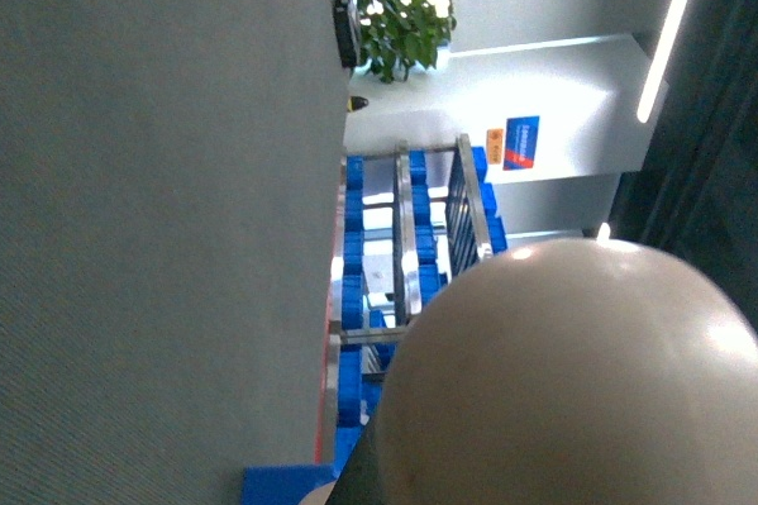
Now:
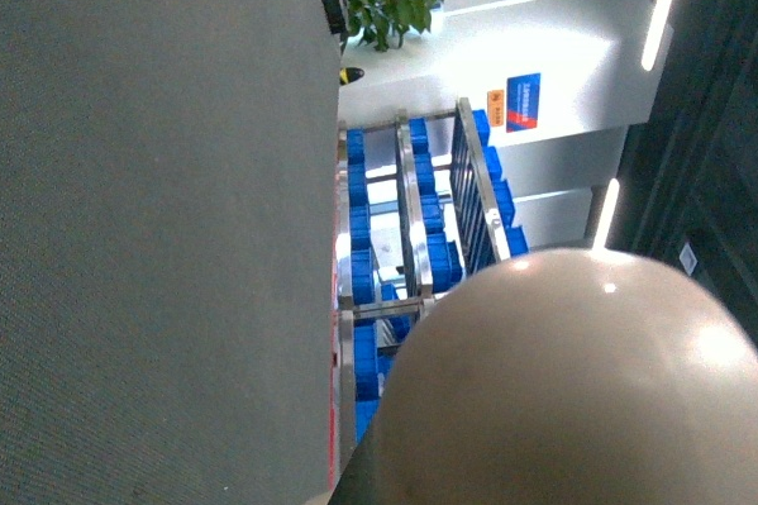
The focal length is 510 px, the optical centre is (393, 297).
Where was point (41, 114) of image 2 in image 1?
[75, 147]
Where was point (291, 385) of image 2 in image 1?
[282, 414]
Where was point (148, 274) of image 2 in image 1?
[158, 302]
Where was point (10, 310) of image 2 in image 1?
[30, 338]
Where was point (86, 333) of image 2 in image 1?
[97, 361]
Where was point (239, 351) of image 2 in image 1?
[236, 379]
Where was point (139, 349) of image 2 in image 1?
[144, 378]
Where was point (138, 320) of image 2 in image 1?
[145, 349]
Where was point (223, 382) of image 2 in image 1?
[219, 411]
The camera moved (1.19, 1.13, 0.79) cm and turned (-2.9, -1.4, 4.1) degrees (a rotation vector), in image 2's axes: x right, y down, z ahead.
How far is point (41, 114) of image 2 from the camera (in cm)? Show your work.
Same point in image 1: (75, 147)
Lens distortion: small
Without the rotation = (75, 147) rotated by (2.9, 1.4, -4.1) degrees = (77, 144)
Parallax in x = 77 − 41 = 36 px
Pixels from centre = 77 − 393 = -316 px
Depth = (focal length × move right − pixels from centre × move ahead) ÷ parallax = (510 × 1.19 − (-316) × 0.79) ÷ 36 = (606.9 − (-249.64)) ÷ 36 = 856.54 ÷ 36 = 23.8 cm
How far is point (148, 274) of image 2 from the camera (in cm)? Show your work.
Same point in image 1: (158, 302)
Lens distortion: small
Without the rotation = (158, 302) rotated by (2.9, 1.4, -4.1) degrees = (173, 292)
Parallax in x = 173 − 148 = 25 px
Pixels from centre = 173 − 393 = -220 px
Depth = (focal length × move right − pixels from centre × move ahead) ÷ parallax = (510 × 1.19 − (-220) × 0.79) ÷ 25 = (606.9 − (-173.8)) ÷ 25 = 780.7 ÷ 25 = 31.2 cm
